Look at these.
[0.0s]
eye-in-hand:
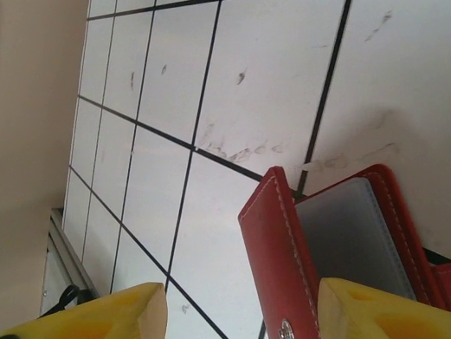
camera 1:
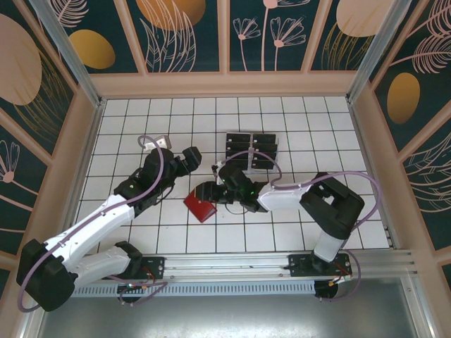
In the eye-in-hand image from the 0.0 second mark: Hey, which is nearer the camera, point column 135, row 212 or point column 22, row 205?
Point column 135, row 212.
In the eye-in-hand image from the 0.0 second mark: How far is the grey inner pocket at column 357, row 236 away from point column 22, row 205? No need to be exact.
21 inches.
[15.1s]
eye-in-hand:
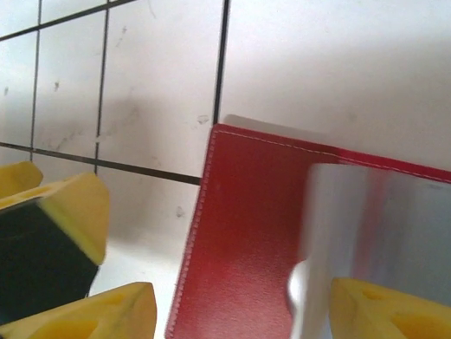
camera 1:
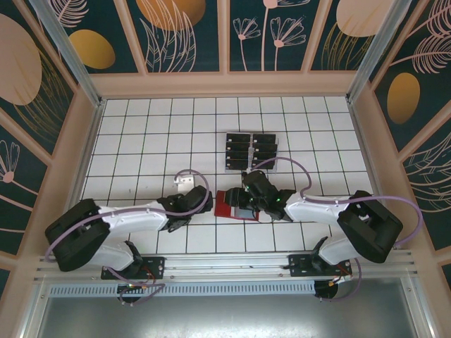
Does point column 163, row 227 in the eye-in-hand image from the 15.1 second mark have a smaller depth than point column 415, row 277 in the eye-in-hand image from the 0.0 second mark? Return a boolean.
False
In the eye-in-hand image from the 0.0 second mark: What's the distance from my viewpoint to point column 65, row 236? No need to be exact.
20 inches.
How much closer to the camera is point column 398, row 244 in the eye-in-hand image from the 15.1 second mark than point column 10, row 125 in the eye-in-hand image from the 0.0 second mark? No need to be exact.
15 inches.
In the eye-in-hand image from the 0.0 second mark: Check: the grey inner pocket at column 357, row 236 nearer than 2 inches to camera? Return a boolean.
False
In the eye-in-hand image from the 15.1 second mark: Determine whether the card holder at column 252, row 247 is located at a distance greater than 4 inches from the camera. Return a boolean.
True
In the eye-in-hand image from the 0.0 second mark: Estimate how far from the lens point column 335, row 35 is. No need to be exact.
6 inches.
